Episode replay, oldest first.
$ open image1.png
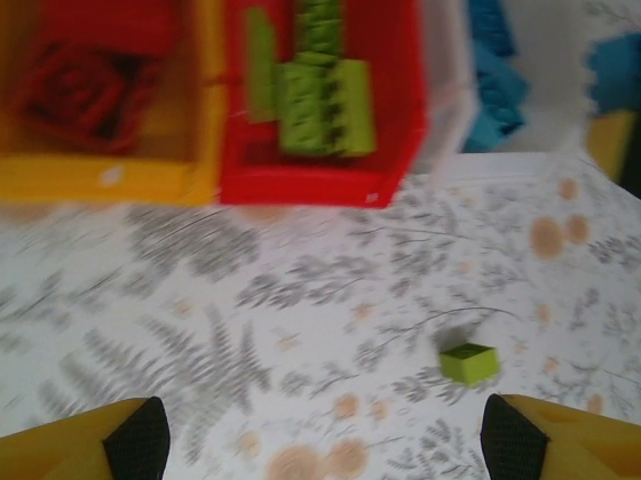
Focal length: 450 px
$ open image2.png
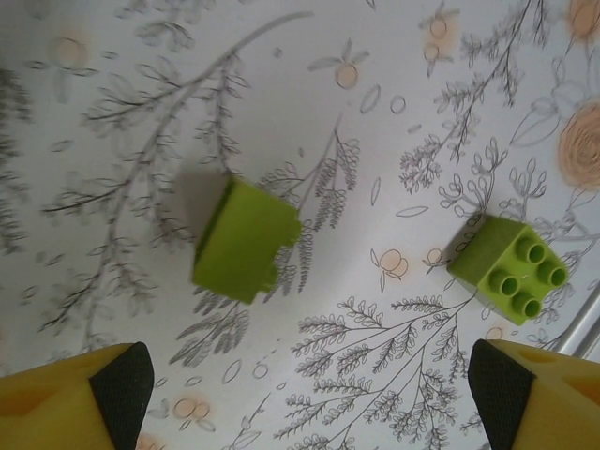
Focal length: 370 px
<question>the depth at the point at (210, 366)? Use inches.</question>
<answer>Roughly 6in</answer>
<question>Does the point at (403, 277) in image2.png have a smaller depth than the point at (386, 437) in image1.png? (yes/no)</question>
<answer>Yes</answer>
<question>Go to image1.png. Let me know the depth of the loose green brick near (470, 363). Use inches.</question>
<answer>Roughly 13in</answer>
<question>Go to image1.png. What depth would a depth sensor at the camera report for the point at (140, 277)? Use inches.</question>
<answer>Roughly 11in</answer>
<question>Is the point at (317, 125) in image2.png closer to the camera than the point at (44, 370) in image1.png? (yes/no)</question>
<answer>Yes</answer>
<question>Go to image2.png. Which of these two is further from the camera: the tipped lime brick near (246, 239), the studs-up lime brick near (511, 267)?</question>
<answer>The studs-up lime brick</answer>
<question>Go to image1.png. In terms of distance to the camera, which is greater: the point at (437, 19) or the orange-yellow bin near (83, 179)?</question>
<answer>The point at (437, 19)</answer>
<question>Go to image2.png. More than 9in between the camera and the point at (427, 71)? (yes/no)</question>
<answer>No</answer>
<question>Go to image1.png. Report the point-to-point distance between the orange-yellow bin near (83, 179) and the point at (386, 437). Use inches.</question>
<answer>Roughly 11in</answer>
